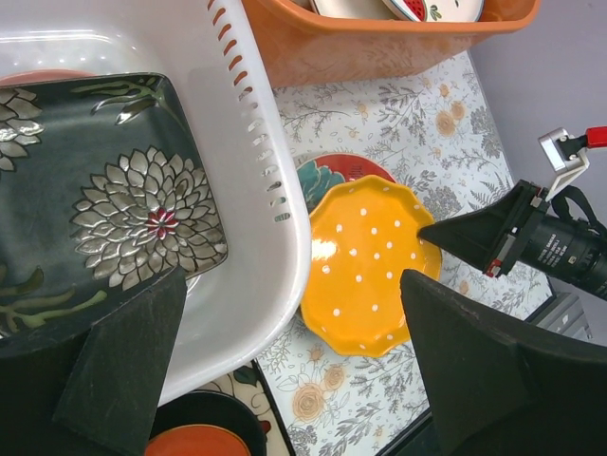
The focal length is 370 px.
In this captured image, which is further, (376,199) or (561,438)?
(376,199)

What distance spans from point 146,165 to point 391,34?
24.7cm

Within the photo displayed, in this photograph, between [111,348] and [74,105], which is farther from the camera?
[74,105]

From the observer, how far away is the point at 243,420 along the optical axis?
1.106 ft

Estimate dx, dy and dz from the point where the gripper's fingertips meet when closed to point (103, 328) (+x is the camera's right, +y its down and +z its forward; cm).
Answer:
(-4.4, 0.5, -6.3)

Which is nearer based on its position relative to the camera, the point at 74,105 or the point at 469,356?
the point at 469,356

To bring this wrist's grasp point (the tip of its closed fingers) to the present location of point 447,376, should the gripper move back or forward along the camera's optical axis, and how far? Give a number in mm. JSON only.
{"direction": "back", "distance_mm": 45}

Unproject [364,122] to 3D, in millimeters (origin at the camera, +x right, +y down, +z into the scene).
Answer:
(92, -146, 496)

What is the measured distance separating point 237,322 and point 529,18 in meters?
0.434

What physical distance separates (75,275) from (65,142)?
0.375ft

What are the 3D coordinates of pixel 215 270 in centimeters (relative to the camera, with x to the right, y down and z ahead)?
(-7.9, 3.8, 36.6)

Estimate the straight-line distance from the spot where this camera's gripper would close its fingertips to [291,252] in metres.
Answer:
0.116

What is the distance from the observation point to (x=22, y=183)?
302 mm

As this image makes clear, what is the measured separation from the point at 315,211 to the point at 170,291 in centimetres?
26.0

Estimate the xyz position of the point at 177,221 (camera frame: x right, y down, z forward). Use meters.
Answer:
(-0.112, -0.009, 0.351)

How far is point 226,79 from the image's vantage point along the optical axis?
282 mm

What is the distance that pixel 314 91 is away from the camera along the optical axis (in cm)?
46.6

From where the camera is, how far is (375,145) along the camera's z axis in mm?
500

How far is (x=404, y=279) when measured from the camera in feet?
0.484

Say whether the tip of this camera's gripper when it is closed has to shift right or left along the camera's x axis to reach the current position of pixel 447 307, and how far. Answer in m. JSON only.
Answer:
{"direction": "right", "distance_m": 0.044}

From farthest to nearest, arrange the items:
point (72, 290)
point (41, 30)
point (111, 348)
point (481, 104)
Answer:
point (481, 104) → point (41, 30) → point (72, 290) → point (111, 348)

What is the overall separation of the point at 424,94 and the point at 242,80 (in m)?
0.379

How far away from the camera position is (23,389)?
0.200 feet

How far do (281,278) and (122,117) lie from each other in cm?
21.5

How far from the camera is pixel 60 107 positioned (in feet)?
1.037

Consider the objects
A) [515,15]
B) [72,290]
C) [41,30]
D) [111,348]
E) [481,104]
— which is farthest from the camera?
[481,104]

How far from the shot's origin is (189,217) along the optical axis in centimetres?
35.5
